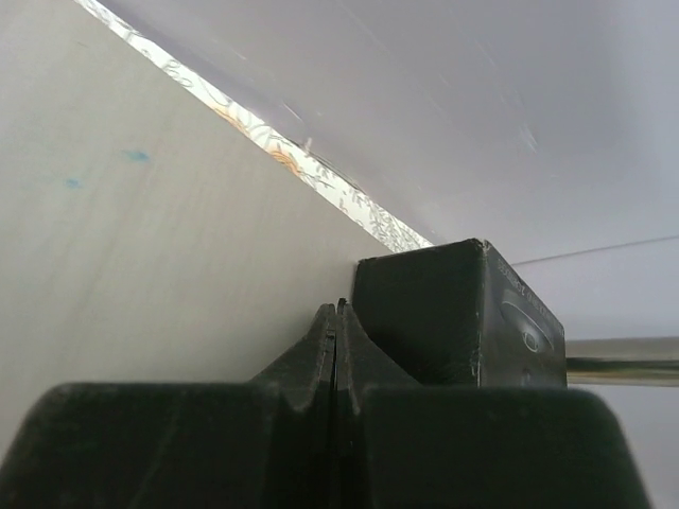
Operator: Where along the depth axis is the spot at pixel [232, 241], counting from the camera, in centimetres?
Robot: 13 centimetres from the camera.
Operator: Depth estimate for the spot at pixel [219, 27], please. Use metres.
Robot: Somewhere near 0.20 metres.
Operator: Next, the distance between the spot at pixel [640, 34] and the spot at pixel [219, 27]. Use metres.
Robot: About 0.20 metres, straight-line.
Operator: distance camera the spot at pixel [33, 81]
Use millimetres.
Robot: It's about 95 millimetres away.
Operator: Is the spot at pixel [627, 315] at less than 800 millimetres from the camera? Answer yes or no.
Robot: yes
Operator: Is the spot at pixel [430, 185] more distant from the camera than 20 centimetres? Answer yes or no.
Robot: yes
